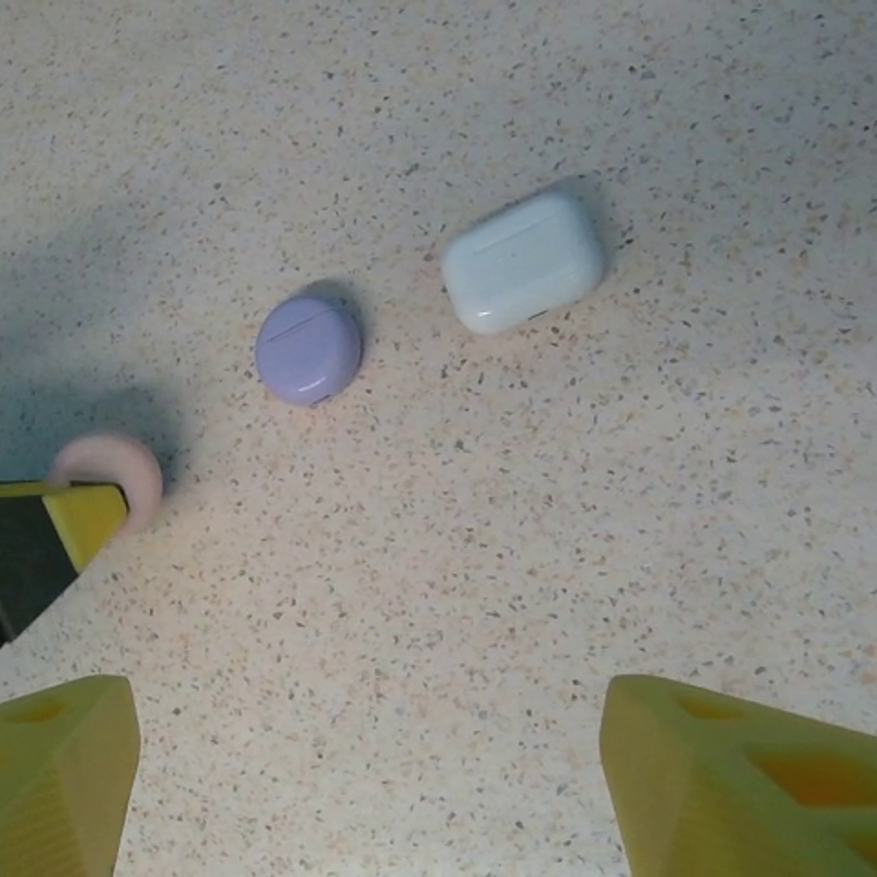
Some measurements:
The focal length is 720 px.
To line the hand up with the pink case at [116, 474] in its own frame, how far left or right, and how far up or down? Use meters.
Shift 0.109 m left and 0.079 m down.
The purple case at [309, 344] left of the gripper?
yes
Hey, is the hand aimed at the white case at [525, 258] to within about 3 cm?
no
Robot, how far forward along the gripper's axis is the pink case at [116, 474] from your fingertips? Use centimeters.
Approx. 21.0 cm.
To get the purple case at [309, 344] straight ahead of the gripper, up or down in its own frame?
It's down in the gripper's frame.
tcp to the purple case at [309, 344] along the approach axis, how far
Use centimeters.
Approx. 22.6 cm.
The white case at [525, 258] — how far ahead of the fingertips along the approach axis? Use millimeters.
206 mm along the approach axis.
